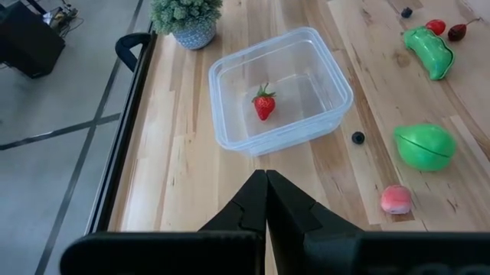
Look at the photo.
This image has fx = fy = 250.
If the photo were rotated 180 degrees, would the strawberry at (264, 102) be to the left or right of the green ball?
A) left B) right
B
From the viewpoint of someone facing the lens, which side is the green ball on when compared to the strawberry at (264, 102), right or left?
A) right B) left
B
If a point cloud filter discards everything nearer than a cutoff distance, which of the strawberry at (264, 102) or the green ball could survive while the other is cut?
A) the strawberry B) the green ball
A
